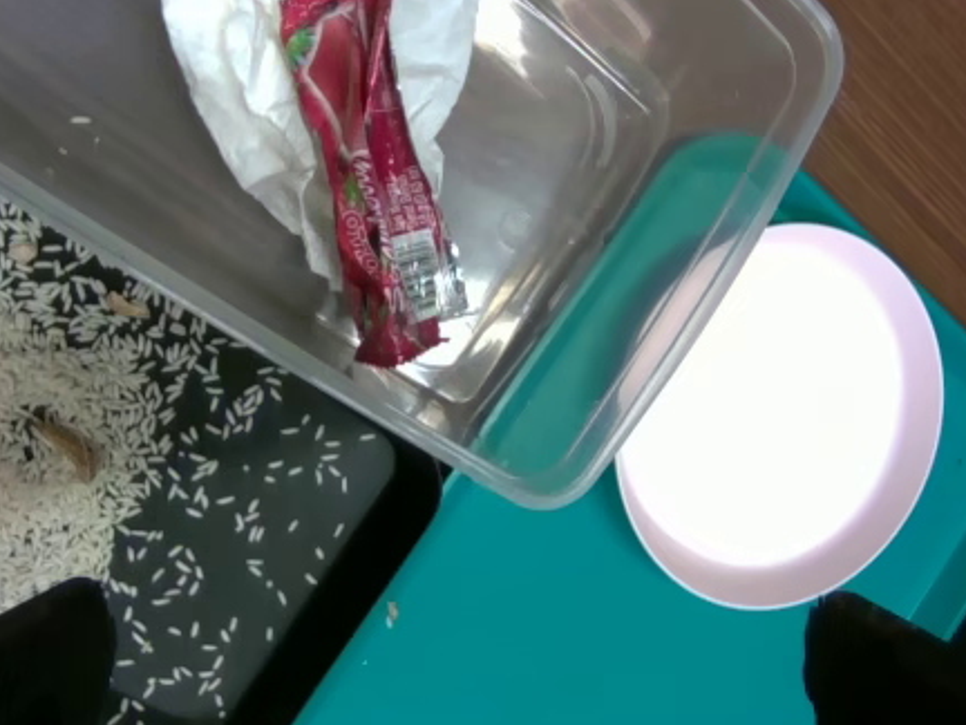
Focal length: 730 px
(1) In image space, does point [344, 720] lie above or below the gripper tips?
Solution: Below
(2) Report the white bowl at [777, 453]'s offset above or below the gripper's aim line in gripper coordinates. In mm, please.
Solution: Down 131 mm
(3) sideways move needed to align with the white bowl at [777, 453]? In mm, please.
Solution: Right 159 mm
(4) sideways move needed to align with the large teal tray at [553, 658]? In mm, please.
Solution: Right 43 mm
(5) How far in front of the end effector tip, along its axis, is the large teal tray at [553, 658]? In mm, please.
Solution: 179 mm
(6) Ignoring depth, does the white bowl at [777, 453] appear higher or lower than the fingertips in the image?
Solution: Higher
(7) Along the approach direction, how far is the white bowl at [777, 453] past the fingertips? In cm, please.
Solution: 24.0 cm
